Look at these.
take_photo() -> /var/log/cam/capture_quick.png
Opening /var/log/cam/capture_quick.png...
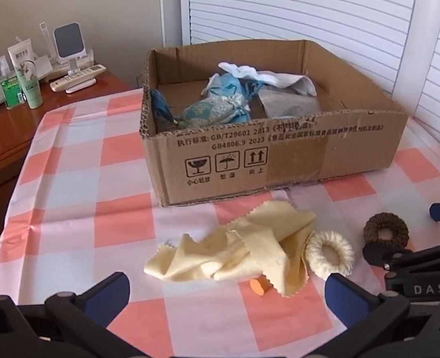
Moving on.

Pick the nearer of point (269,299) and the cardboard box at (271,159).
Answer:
point (269,299)
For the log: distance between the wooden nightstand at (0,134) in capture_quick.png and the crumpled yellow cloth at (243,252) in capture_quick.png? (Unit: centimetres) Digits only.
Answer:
57.6
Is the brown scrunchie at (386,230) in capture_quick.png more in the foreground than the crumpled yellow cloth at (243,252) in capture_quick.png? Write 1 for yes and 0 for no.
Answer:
0
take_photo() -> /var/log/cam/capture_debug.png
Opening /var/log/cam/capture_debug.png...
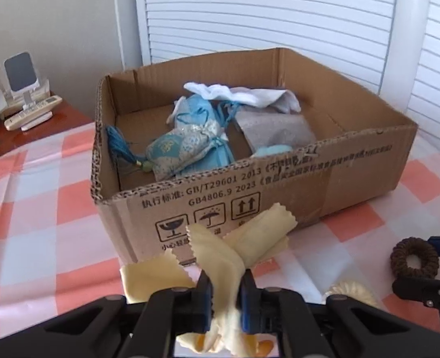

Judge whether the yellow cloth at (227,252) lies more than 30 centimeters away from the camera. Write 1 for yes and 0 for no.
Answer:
0
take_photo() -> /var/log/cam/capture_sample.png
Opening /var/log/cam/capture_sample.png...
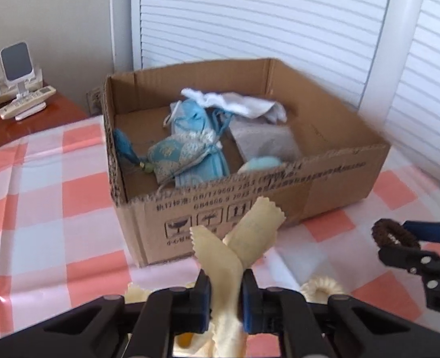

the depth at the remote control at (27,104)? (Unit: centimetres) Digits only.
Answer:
53.1
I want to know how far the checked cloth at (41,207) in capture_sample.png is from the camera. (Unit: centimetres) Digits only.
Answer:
27.9
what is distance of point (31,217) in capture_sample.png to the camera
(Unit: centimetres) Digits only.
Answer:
26.7
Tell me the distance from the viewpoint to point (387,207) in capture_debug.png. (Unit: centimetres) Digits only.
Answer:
25.0
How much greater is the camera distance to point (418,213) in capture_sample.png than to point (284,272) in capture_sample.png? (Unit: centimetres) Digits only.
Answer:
5.8
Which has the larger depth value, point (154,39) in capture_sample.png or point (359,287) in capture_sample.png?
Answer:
point (154,39) in capture_sample.png
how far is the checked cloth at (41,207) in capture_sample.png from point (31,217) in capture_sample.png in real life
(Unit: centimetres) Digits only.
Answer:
1.6
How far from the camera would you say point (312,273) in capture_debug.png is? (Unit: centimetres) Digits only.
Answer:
20.2
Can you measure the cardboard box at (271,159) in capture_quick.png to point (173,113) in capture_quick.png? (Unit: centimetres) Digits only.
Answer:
16.1
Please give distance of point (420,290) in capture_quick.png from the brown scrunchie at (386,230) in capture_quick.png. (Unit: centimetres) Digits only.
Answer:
9.5
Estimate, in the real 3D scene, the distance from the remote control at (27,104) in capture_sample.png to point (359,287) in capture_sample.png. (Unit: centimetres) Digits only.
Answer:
66.1
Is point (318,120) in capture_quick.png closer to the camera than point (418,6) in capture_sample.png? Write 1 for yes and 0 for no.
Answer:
1
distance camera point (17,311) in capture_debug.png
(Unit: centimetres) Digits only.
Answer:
17.5
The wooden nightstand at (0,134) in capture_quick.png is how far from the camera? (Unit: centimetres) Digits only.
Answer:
50.0
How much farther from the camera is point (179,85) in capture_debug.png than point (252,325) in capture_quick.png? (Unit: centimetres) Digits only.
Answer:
19.4
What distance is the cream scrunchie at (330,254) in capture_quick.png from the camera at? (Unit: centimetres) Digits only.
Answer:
22.3
